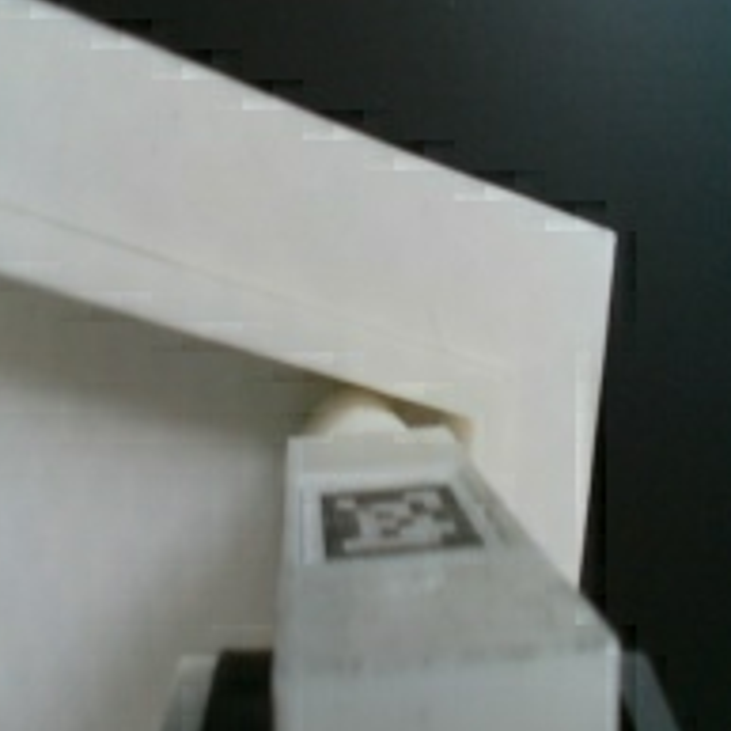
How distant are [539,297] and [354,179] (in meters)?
0.041

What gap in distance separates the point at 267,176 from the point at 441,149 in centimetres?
5.1

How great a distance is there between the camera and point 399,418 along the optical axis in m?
0.126

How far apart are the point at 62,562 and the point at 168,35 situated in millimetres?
72

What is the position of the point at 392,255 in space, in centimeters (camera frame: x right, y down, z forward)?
(0.5, -1.2, 11.8)

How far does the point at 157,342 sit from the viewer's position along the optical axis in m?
0.138

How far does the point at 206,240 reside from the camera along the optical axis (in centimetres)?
11.3

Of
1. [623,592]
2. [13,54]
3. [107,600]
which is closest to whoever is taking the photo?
[13,54]

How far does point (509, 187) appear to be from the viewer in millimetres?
150

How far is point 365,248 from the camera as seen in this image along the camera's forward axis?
11.7cm

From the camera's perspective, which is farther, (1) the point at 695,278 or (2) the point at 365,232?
(1) the point at 695,278

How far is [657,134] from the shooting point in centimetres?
15.5

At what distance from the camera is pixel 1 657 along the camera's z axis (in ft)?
0.451

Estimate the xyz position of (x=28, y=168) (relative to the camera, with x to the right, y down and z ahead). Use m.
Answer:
(-0.060, -0.020, 0.108)

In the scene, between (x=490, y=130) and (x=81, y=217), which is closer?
(x=81, y=217)

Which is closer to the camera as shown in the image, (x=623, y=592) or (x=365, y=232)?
(x=365, y=232)

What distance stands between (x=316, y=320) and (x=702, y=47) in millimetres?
113

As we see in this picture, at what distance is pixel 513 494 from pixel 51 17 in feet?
0.332

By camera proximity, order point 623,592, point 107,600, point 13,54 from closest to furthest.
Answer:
point 13,54, point 107,600, point 623,592

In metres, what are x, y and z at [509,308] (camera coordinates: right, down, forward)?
(0.029, -0.007, 0.122)

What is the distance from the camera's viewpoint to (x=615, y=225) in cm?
15.5

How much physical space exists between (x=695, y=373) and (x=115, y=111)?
0.145m

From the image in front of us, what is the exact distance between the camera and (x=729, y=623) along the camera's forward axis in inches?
6.54
